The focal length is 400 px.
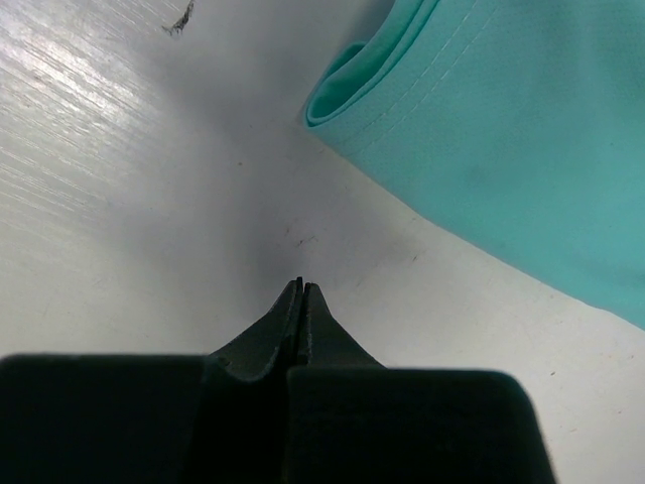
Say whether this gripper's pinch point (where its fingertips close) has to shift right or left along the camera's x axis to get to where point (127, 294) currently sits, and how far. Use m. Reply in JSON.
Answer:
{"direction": "left", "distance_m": 0.064}

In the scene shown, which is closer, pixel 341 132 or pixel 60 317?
pixel 341 132

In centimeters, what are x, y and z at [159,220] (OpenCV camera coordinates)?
(-5.3, -0.8, 12.9)

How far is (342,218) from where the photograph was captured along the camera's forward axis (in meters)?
0.15

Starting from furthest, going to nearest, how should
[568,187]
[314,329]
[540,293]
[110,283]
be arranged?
1. [540,293]
2. [568,187]
3. [110,283]
4. [314,329]

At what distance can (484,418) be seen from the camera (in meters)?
0.03

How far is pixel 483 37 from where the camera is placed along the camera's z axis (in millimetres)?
104

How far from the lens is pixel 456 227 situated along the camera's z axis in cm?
15.3

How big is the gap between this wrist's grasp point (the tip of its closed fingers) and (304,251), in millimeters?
15

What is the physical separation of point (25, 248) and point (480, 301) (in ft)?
0.61

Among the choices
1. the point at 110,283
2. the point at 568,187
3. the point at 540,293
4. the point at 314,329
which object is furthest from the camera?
the point at 540,293

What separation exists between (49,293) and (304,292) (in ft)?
0.29

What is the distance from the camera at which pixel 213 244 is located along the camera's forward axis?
13.9 centimetres

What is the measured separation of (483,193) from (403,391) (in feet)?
0.42

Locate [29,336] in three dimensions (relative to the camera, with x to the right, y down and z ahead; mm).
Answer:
(-105, 33, 141)

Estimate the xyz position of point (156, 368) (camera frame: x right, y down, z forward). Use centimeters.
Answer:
(-1.4, 1.1, 3.3)

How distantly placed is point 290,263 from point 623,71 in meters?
0.13

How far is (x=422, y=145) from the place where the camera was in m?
0.12

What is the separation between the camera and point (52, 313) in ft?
0.45

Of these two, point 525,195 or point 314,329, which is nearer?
point 314,329

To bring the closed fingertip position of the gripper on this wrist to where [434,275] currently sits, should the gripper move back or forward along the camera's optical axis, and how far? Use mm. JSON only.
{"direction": "forward", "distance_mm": 26}

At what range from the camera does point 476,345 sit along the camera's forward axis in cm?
21.3

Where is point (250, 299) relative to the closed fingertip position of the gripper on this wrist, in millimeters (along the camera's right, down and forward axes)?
(-22, 4, 8)

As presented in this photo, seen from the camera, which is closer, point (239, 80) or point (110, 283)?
point (239, 80)

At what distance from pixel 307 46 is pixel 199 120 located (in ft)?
0.12

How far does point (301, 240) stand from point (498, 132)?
3.02 inches

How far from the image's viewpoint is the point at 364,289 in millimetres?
169
